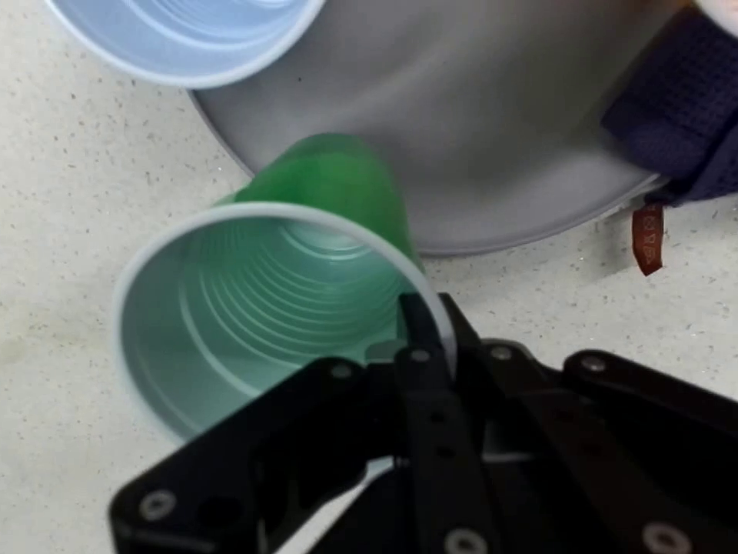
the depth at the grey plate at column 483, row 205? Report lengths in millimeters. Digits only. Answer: 292
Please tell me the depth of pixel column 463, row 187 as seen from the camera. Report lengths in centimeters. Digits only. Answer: 28.9
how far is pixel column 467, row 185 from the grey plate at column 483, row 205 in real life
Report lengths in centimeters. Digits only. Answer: 1.3
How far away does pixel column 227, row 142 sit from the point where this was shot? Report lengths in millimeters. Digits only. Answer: 273
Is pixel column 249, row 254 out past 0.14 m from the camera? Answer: Yep
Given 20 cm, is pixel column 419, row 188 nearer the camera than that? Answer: Nope
